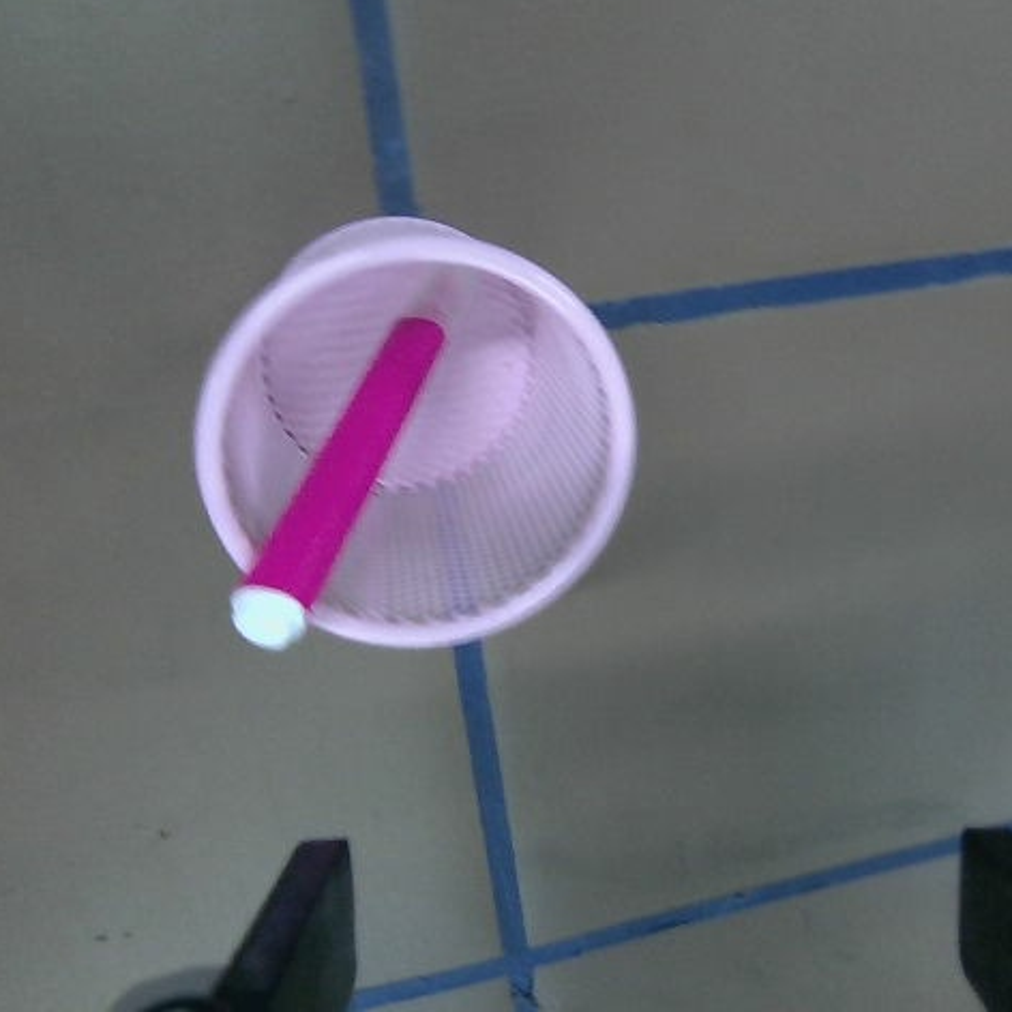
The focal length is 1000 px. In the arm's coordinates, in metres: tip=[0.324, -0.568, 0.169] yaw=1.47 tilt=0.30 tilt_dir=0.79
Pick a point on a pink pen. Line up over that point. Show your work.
Pink pen: pixel (294, 567)
Spot straight below the gripper: (485, 523)
Offset right in the picture ≈ -0.053 m
Offset up in the picture ≈ 0.029 m, after correcting for the viewing angle (in raw pixels, the point is below the landing spot)
Picture right, in the arm's axes = (cos(yaw), sin(yaw)) = (cos(1.47), sin(1.47)) = (0.101, 0.995)
Picture up, in the arm's axes = (-sin(yaw), cos(yaw)) = (-0.995, 0.101)
Move = offset right · picture right + offset up · picture up = -0.053 · (0.101, 0.995) + 0.029 · (-0.995, 0.101) = (-0.034, -0.050) m
Goal = tip + move = (0.324, -0.568) + (-0.034, -0.050) = (0.290, -0.618) m
Length of the move = √((-0.034)² + (-0.050)²) = 0.060 m
Already lined up (within 0.02 m)? 0.060 ≥ 0.02, so no
